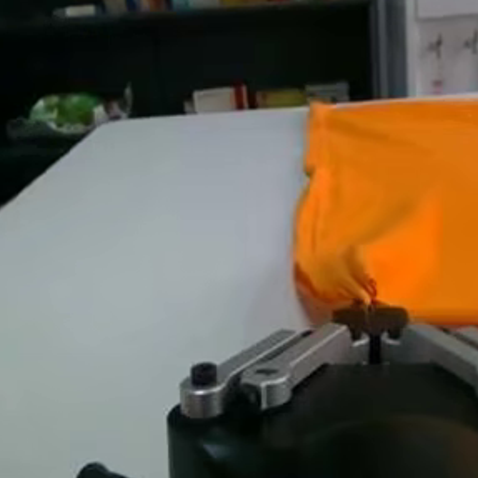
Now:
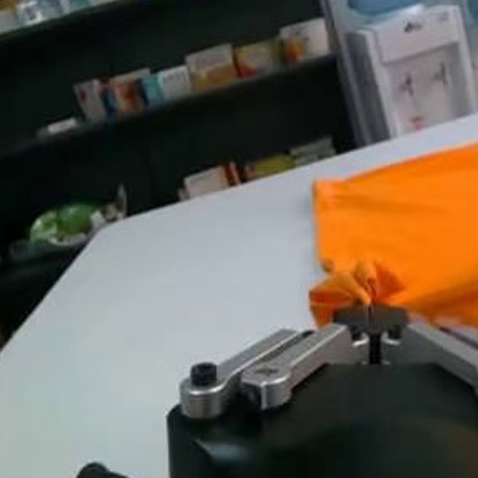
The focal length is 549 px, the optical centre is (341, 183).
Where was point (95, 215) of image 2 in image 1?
[98, 109]
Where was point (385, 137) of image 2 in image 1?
[402, 94]
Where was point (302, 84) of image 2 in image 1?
[330, 21]
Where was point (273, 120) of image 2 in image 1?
[294, 52]
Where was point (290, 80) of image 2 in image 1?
[319, 15]
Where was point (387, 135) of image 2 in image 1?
[404, 93]
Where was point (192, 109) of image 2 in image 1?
[214, 22]
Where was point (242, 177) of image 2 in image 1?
[251, 103]
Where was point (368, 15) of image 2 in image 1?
out of view
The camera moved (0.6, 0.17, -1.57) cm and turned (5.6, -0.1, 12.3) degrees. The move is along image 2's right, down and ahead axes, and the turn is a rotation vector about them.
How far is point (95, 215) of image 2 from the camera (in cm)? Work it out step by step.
Match in image 1: (98, 109)
Lens distortion: small
With the camera's turn undone = (98, 109) rotated by (-5.6, 0.1, -12.3) degrees = (96, 216)
Shift in x = 96 - 95 = 1 px, too small to triangulate
Depth by eye ≈ 169.0 cm
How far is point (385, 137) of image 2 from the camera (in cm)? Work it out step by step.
Match in image 1: (402, 94)
Lens distortion: small
With the camera's turn undone = (402, 94) rotated by (-5.6, 0.1, -12.3) degrees = (388, 137)
Shift in x = 388 - 385 = 3 px, too small to triangulate
Depth by eye ≈ 169.0 cm
